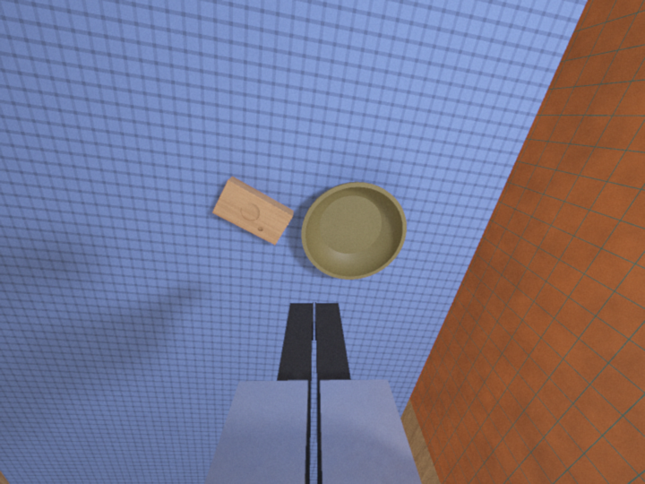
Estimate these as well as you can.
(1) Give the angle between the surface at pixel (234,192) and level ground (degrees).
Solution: 0°
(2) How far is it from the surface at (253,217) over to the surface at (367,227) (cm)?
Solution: 14.7 centimeters
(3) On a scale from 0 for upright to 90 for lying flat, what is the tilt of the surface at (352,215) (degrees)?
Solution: 90°
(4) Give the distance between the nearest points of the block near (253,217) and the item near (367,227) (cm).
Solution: 1.5 centimeters
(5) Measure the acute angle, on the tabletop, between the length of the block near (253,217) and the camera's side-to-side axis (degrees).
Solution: 32°
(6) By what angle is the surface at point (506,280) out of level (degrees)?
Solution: 90°
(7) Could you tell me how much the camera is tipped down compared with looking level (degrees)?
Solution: 64°
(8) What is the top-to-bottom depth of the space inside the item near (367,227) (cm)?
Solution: 2.9 centimeters
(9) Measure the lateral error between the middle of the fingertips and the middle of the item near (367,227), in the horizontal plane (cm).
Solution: 6.7 centimeters
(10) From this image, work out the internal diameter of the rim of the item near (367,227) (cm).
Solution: 11.9 centimeters
